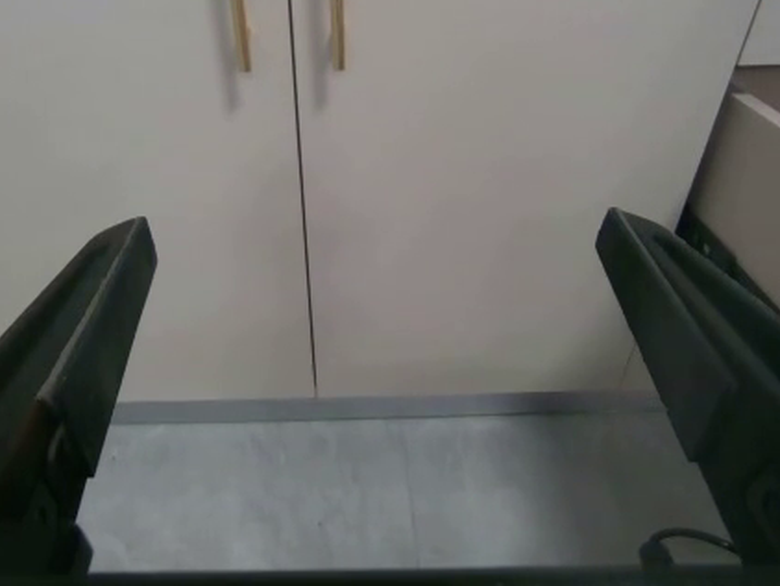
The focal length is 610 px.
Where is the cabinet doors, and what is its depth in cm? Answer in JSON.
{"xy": [487, 141], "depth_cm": 58.4}
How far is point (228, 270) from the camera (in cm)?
67.5
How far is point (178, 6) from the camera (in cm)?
50.8
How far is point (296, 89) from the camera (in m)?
0.56
